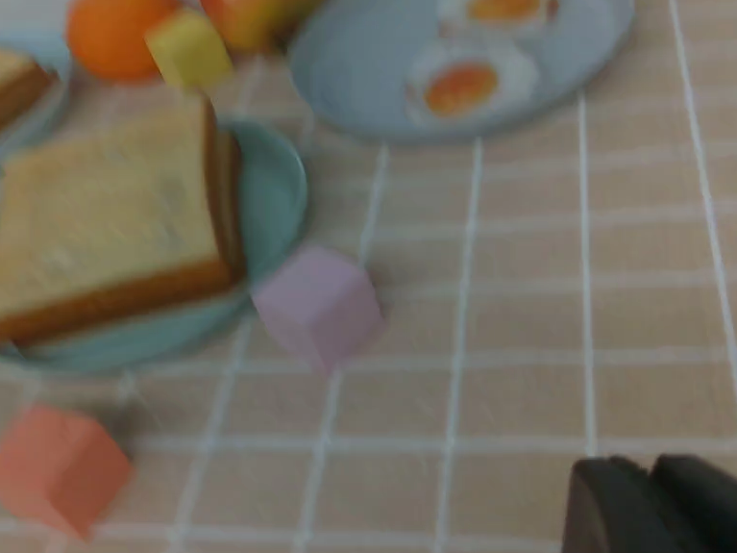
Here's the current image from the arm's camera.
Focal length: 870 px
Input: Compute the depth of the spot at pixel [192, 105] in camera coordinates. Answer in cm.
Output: ~42.6 cm
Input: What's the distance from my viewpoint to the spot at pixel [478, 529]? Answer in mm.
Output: ~290 mm
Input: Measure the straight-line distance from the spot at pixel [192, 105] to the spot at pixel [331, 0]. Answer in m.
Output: ~0.172 m
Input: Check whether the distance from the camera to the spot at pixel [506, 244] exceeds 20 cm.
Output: yep
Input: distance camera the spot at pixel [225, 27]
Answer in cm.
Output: ~52.6 cm
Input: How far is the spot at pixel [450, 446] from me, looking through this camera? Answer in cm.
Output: ~31.6 cm
